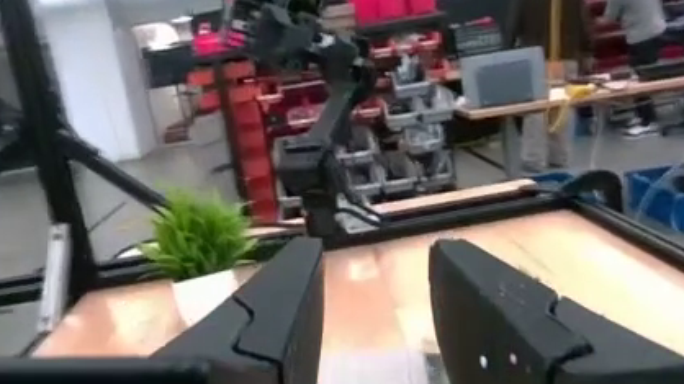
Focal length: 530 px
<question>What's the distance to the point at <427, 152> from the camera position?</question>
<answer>2.468m.</answer>
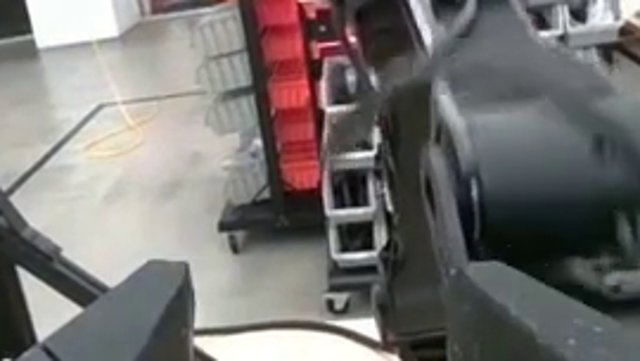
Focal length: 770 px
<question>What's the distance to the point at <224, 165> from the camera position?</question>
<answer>3.806m.</answer>
